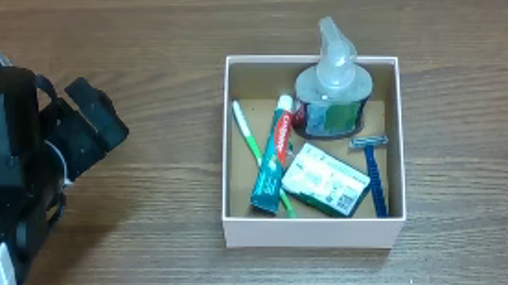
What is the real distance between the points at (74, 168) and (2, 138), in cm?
14.2
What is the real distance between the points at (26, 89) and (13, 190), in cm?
7.6
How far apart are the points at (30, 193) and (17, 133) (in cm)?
4.7
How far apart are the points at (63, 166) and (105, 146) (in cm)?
4.7
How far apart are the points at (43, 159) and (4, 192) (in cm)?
7.1
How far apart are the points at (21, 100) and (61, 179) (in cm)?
10.9
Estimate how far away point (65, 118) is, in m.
0.735
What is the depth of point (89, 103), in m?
0.750
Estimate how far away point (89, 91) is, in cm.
75.2
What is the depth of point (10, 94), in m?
0.616
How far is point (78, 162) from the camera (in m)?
0.749
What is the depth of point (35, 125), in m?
0.647
